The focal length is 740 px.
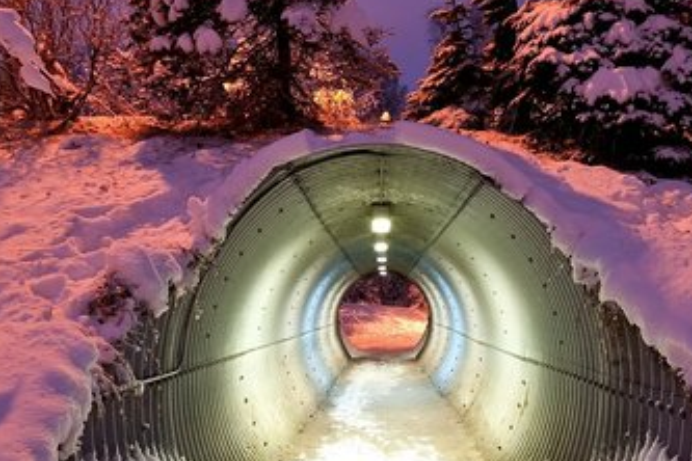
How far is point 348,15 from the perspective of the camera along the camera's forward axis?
12.9m

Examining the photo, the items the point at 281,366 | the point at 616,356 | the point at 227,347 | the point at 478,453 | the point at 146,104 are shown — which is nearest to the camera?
the point at 616,356

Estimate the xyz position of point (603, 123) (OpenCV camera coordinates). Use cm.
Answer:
(404, -167, 1147)

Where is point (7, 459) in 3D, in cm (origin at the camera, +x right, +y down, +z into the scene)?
(-185, 126, 412)

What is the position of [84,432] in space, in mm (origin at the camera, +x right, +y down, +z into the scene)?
(-1779, 1384, 5098)

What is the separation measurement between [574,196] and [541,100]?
18.5ft

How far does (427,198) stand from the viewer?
1009 cm

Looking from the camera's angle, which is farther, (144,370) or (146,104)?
(146,104)

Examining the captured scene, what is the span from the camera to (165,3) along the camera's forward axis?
12.2 meters

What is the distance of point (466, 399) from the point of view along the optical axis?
12592 millimetres

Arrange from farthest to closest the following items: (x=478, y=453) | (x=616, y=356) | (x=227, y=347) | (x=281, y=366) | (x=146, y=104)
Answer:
1. (x=146, y=104)
2. (x=281, y=366)
3. (x=478, y=453)
4. (x=227, y=347)
5. (x=616, y=356)

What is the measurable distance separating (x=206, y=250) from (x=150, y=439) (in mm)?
1719

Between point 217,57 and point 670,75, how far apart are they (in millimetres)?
7283

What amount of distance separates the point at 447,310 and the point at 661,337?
41.6 ft

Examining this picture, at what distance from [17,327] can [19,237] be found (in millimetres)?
1940

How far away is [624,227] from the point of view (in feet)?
21.5

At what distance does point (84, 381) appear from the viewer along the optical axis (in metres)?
4.95

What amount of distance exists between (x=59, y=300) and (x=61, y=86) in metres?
6.31

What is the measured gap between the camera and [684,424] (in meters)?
4.75

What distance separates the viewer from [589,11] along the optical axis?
12070 millimetres

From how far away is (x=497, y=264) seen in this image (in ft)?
31.6

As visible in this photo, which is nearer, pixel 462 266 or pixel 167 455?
pixel 167 455

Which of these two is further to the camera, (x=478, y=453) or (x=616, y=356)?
(x=478, y=453)
